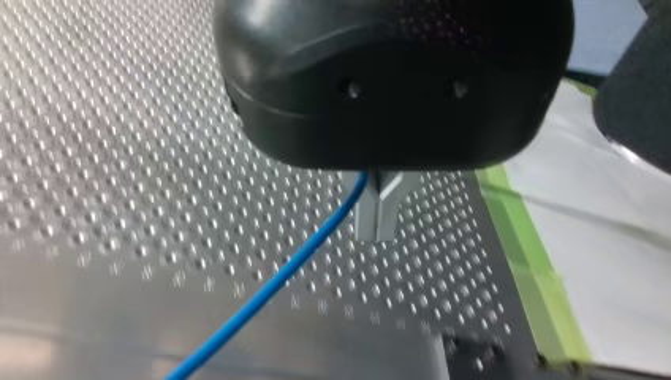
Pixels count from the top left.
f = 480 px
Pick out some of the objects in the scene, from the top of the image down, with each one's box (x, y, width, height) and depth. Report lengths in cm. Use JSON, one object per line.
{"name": "white sheet", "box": [505, 84, 166, 291], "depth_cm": 56.7}
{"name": "green tape", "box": [476, 166, 114, 197], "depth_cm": 39.8}

